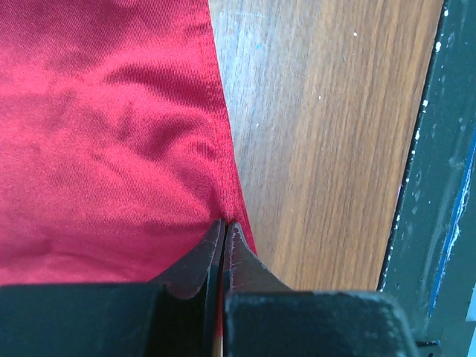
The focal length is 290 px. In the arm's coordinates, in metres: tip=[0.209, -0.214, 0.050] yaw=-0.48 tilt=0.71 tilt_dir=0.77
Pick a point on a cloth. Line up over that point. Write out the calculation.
Cloth: pixel (117, 167)
Spot straight below the gripper: (212, 208)
Error right in the image ~ -0.053 m
Error up in the image ~ 0.030 m
Image right, in the arm's axes = (cos(yaw), sin(yaw)) = (cos(-0.48), sin(-0.48)) = (0.887, -0.462)
Image up, in the arm's axes = (-sin(yaw), cos(yaw)) = (0.462, 0.887)
Move = error right * image right + error up * image up = -0.053 * (0.887, -0.462) + 0.030 * (0.462, 0.887) = (-0.033, 0.051) m
Target = tip + move = (0.209, -0.214) + (-0.033, 0.051) = (0.176, -0.163) m
Length of the move = sqrt((-0.033)**2 + 0.051**2) = 0.061 m
Lined up to begin with (within 0.02 m)? 0.061 >= 0.02, so no
